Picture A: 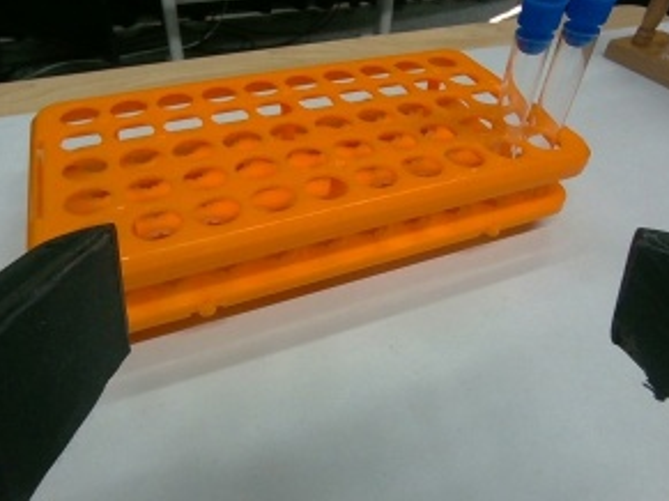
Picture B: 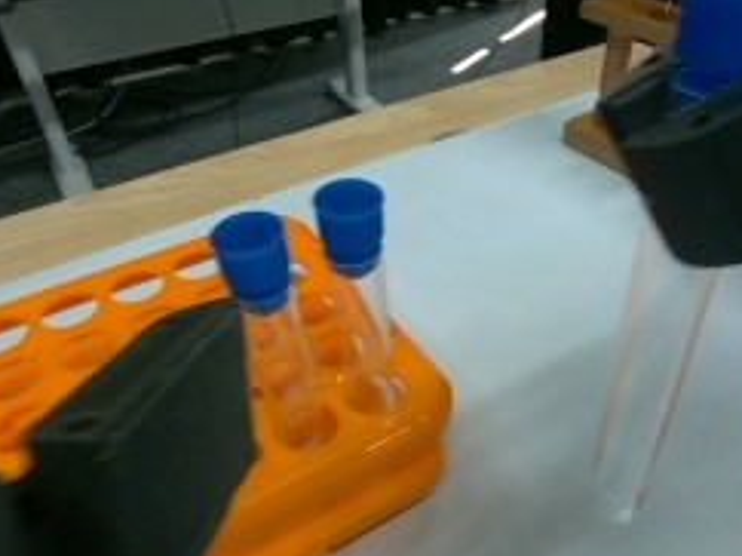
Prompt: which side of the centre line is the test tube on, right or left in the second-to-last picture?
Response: right

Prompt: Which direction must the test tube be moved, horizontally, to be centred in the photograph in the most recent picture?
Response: right

